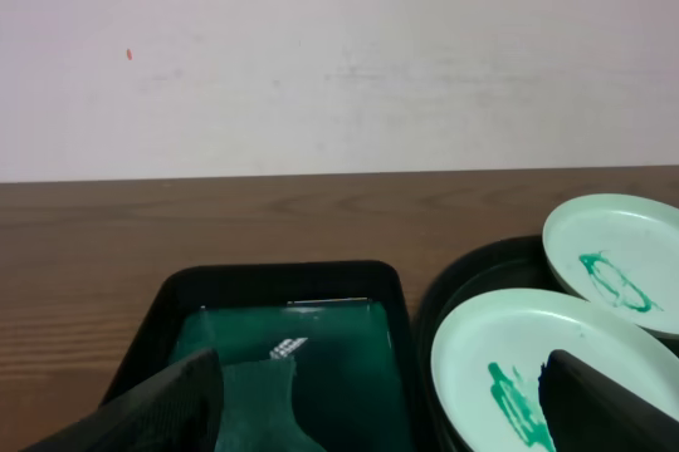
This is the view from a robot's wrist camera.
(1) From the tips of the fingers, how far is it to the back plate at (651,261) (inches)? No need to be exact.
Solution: 16
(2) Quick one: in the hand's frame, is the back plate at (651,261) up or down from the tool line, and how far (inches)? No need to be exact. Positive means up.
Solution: -5
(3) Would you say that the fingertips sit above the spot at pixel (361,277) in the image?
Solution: no
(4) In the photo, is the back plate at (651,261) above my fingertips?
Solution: yes
